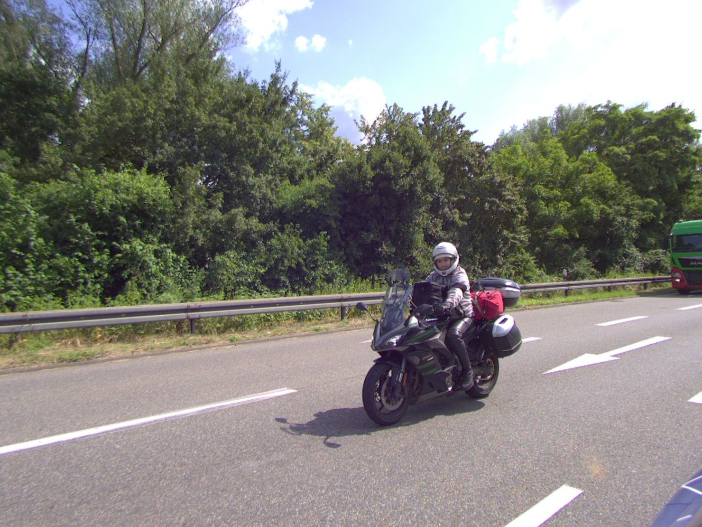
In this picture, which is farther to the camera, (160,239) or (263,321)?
(160,239)

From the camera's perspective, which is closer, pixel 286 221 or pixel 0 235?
pixel 0 235

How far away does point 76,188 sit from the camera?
11792 mm

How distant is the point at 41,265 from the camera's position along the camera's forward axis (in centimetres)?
1043

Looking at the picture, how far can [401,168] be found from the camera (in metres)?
16.7

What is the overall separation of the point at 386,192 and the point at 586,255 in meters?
20.4

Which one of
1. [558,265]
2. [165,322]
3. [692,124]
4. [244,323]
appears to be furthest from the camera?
[692,124]

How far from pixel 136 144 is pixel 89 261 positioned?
784 centimetres

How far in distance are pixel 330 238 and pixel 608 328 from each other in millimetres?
8761

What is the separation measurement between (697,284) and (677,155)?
21150mm

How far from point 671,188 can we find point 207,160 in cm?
3571

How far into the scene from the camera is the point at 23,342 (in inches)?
302

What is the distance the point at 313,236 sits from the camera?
16222 mm

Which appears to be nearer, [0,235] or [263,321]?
[263,321]

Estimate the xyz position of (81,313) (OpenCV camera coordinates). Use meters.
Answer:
(-4.57, 0.82, 7.69)

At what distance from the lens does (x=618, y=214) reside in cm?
3149

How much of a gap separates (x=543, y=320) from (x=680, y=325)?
2.82 meters

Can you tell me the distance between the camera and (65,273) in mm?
10490

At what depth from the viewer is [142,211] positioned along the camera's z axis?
12.6 meters

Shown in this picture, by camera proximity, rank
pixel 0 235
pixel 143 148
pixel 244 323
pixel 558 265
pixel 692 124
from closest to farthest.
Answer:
pixel 244 323 → pixel 0 235 → pixel 143 148 → pixel 558 265 → pixel 692 124

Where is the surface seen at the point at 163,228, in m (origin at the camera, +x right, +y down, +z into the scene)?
(-5.47, -0.97, 13.33)

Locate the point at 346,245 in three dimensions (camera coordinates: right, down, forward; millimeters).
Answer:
(-197, -627, 17147)

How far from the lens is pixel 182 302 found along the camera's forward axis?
33.2 ft
